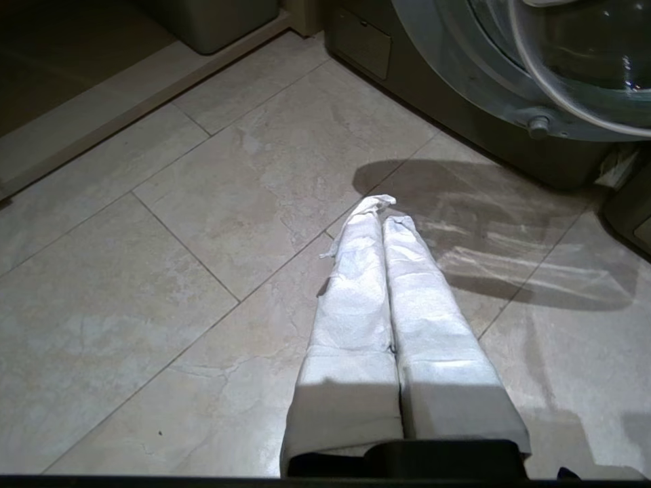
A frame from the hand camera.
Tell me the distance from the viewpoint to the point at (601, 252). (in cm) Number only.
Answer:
79.4
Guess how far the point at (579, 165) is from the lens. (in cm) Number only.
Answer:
78.0
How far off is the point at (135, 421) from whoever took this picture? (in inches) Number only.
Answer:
26.1
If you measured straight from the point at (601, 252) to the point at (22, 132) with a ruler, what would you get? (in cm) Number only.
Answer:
110.5
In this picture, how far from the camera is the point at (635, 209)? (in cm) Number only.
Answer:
73.5
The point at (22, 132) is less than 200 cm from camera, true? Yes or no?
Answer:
yes
